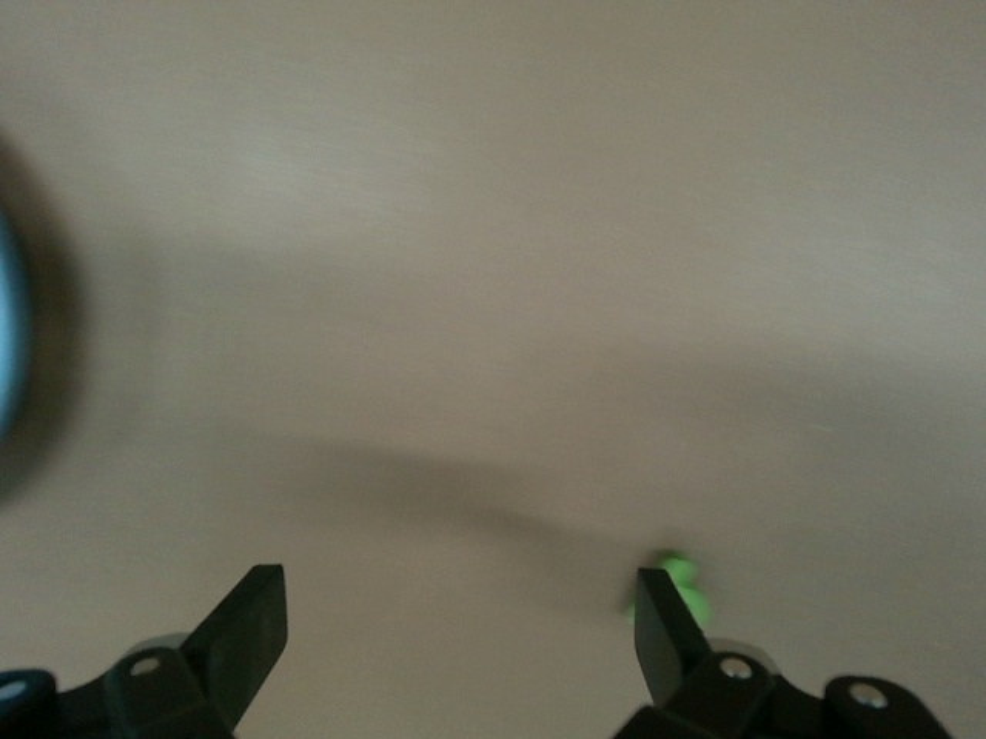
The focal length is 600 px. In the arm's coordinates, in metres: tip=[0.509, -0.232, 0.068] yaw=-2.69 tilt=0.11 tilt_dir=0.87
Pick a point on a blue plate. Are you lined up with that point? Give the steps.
Blue plate: at (16, 316)
Going straight down, the gripper lands at: (490, 507)
Gap right in the image ≈ -0.176 m
Gap up in the image ≈ 0.079 m
Image right, in the arm's axes = (cos(yaw), sin(yaw)) = (cos(-2.69), sin(-2.69)) = (-0.900, -0.436)
Image up, in the arm's axes = (-sin(yaw), cos(yaw)) = (0.436, -0.900)
Move = gap right · image right + gap up · image up = -0.176 · (-0.900, -0.436) + 0.079 · (0.436, -0.900) = (0.193, 0.006) m
Goal = tip + move = (0.509, -0.232) + (0.193, 0.006) = (0.702, -0.226) m
Length of the move = √(0.193² + 0.006²) = 0.193 m
Lined up (within 0.02 m)? 0.193 ≥ 0.02, so no
